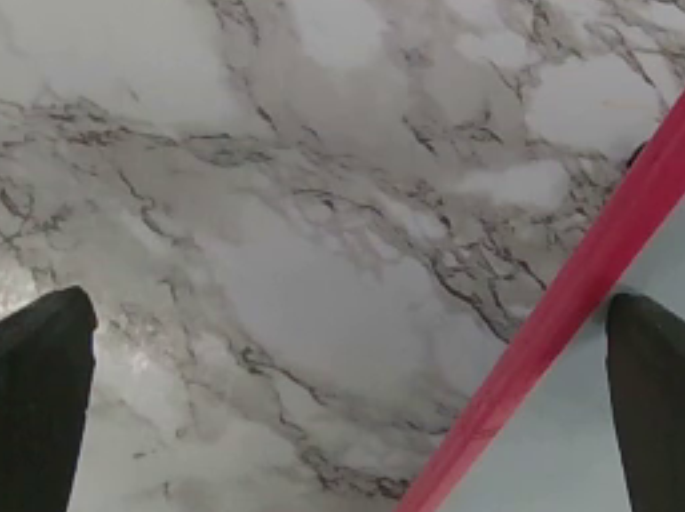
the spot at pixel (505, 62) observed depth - 36.8 cm
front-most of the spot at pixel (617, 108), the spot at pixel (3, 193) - The spot at pixel (3, 193)
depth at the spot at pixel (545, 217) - 36.3 cm
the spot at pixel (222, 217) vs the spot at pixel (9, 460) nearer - The spot at pixel (9, 460)
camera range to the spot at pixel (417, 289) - 34.9 cm
